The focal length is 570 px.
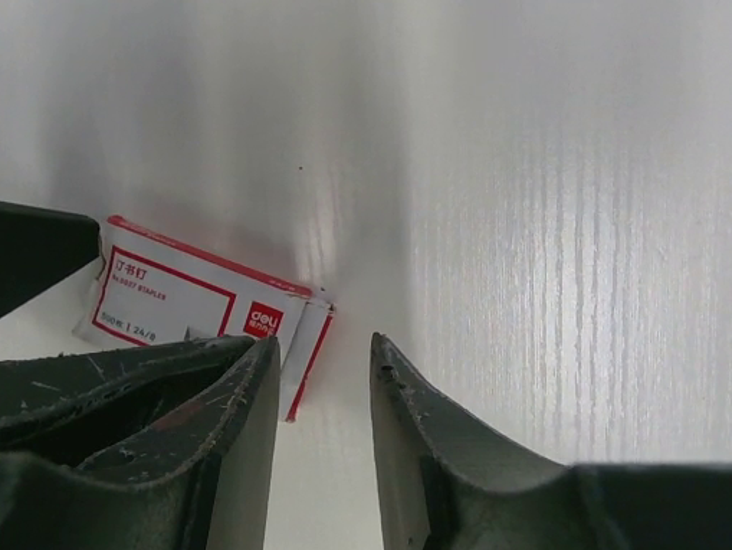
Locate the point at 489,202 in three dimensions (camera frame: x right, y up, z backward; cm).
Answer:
(3.5, 2.1, -16.4)

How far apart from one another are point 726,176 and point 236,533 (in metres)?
0.153

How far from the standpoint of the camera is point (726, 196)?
0.515ft

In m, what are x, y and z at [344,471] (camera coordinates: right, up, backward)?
(-0.007, -0.063, -0.180)

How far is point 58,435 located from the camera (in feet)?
0.286

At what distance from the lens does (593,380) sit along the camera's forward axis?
0.168 metres

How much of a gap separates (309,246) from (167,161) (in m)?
0.052

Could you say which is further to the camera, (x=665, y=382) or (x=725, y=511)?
(x=665, y=382)

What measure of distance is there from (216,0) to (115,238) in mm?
77

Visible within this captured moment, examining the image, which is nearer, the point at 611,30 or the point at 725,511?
the point at 725,511

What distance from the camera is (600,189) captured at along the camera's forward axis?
16.0 centimetres

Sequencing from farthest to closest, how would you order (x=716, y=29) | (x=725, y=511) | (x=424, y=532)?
1. (x=716, y=29)
2. (x=424, y=532)
3. (x=725, y=511)

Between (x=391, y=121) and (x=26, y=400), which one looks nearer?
(x=26, y=400)

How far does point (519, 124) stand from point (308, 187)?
6.3cm

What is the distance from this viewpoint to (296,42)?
163mm

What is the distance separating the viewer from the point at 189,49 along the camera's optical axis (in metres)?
0.166

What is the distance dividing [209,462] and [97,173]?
13.5 centimetres

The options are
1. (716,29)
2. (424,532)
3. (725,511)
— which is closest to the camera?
(725,511)

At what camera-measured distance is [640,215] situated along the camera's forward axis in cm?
16.0

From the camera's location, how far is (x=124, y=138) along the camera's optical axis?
0.565 feet

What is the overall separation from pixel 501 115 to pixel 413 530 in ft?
0.392

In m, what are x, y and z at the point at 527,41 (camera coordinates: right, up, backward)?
(0.044, 0.064, -0.156)

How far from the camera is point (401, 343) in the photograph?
17.2 centimetres
